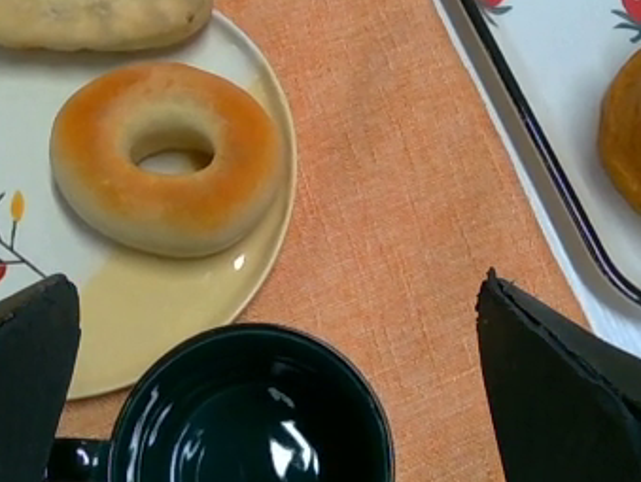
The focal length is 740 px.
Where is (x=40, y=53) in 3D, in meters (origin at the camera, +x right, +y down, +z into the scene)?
(-0.135, -0.090, 0.350)

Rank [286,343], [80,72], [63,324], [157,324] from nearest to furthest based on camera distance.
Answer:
1. [63,324]
2. [286,343]
3. [157,324]
4. [80,72]

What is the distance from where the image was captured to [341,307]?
1.076 ft

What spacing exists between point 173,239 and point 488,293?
182 millimetres

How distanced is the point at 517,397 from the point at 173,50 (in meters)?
0.28

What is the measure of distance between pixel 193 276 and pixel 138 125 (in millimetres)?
69

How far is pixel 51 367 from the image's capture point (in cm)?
13.3

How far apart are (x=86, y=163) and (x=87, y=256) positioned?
4.6 centimetres

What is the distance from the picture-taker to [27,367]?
0.12 m

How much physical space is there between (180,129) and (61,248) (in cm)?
7.5

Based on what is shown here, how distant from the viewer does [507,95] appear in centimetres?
36.4

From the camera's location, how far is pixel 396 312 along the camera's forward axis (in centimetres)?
32.7

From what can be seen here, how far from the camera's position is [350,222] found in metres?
0.34

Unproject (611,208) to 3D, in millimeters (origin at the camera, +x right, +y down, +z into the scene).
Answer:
(141, -16, 359)

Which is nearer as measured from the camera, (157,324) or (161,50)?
(157,324)

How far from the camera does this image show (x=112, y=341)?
0.31 meters

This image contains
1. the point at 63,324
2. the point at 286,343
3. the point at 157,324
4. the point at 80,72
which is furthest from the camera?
the point at 80,72

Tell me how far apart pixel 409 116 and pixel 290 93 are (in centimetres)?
5.9

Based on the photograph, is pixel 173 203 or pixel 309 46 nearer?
pixel 173 203

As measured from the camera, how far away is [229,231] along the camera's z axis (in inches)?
12.00

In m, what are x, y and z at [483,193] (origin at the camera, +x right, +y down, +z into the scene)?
(0.074, -0.022, 0.339)

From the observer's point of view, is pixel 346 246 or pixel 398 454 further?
pixel 346 246

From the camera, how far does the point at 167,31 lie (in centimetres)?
33.2
